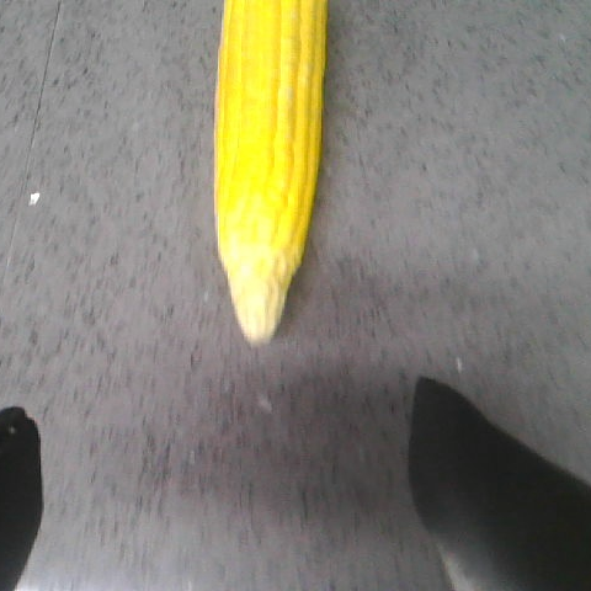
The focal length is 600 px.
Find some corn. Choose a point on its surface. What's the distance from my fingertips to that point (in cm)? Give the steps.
Where the fingertips would meet: pixel (233, 447), depth ~ 11.7 cm
Corn: pixel (272, 48), depth ~ 26.8 cm
Forward = object depth - fingertip depth = 26.8 - 11.7 = 15.1 cm
Right of the fingertips ~ 2.1 cm
Down from the fingertips ~ -13.4 cm
Distance = sqrt(forward**2 + right**2 + down**2) = sqrt(15.1**2 + 2.1**2 + (-13.4)**2) = 20.3 cm
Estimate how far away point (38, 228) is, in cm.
29.0
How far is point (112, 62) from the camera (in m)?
0.32
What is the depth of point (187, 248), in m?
0.29
